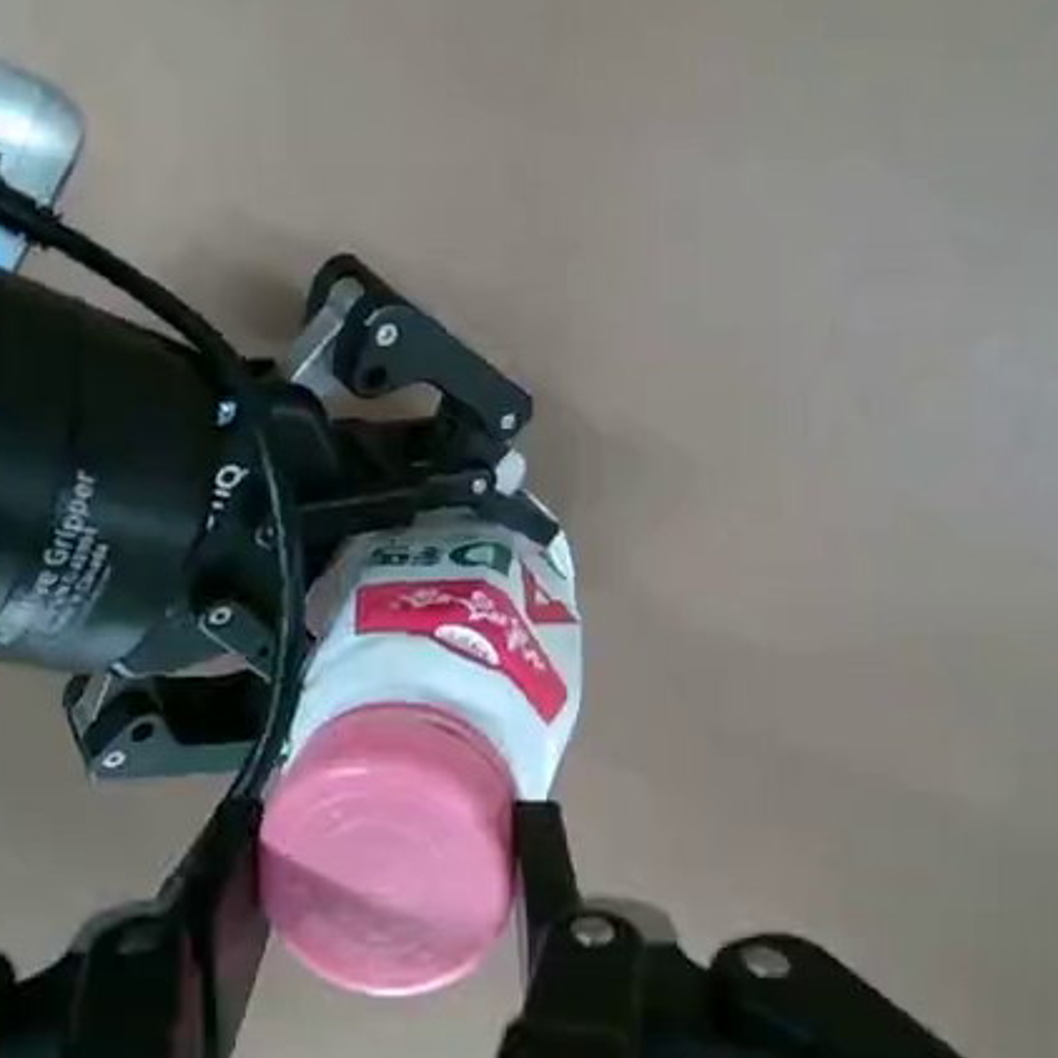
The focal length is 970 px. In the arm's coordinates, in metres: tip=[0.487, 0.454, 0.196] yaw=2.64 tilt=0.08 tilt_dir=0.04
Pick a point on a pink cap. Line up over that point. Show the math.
Pink cap: pixel (382, 881)
Spot straight below the gripper: (396, 840)
Error right in the image: about 0.000 m
Error up in the image: about 0.002 m
Image right, in the arm's axes = (cos(yaw), sin(yaw)) = (cos(2.64), sin(2.64)) = (-0.877, 0.481)
Image up, in the arm's axes = (-sin(yaw), cos(yaw)) = (-0.481, -0.877)
Move = error right * image right + error up * image up = 0.000 * (-0.877, 0.481) + 0.002 * (-0.481, -0.877) = (-0.001, -0.002) m
Goal = tip + move = (0.487, 0.454) + (-0.001, -0.002) = (0.486, 0.452) m
Length of the move = sqrt((-0.001)^2 + (-0.002)^2) = 0.002 m
Lined up before the move (within 0.02 m)? 0.002 < 0.02, so yes
